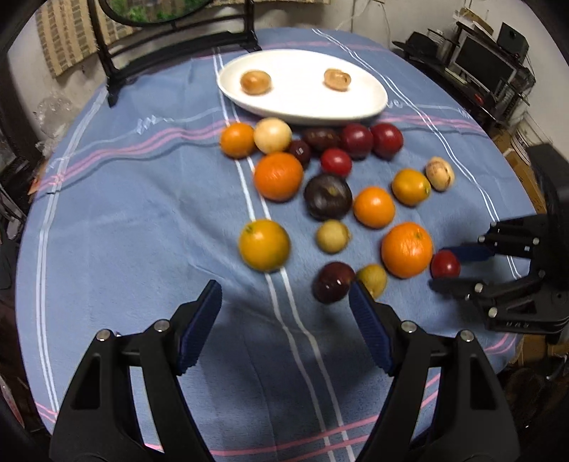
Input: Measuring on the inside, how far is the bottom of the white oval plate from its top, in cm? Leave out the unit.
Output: 3.0
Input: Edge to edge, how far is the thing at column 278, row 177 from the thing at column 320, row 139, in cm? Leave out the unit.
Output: 3.2
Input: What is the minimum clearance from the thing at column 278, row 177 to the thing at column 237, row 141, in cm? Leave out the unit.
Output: 3.5
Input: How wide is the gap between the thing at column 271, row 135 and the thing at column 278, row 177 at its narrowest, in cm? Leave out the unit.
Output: 1.4
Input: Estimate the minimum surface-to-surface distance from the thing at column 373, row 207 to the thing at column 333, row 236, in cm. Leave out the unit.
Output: 1.9
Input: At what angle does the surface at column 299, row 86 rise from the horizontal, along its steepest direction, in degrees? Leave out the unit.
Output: 2
